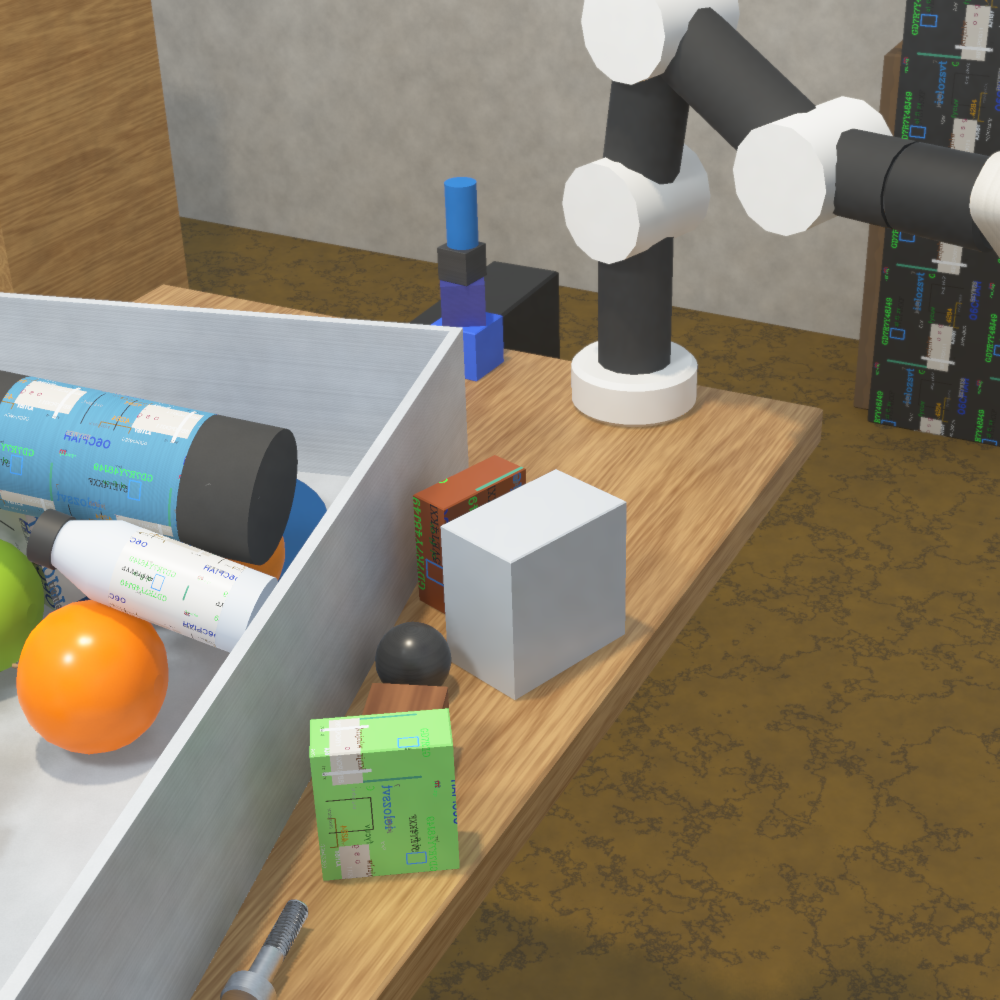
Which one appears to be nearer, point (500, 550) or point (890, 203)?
point (500, 550)

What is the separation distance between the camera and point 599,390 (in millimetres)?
1193

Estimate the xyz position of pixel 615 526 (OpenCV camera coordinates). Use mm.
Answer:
(65, 15, 923)

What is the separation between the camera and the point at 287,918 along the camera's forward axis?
0.75 m

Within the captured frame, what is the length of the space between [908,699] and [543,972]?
75.2cm

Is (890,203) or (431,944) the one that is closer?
(431,944)

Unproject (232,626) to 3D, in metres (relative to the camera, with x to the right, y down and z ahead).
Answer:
(-0.136, 0.064, 0.830)

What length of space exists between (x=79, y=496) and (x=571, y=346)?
2671 millimetres

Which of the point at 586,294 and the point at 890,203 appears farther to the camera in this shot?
the point at 586,294

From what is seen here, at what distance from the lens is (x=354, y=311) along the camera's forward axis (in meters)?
3.69

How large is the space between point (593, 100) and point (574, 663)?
2773 mm

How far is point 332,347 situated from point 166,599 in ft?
1.01

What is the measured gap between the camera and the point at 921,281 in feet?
9.73

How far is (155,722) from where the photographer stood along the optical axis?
2.956 feet

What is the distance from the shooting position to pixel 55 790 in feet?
2.80

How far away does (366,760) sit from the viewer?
758 mm

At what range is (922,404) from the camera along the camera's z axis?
10.086 ft
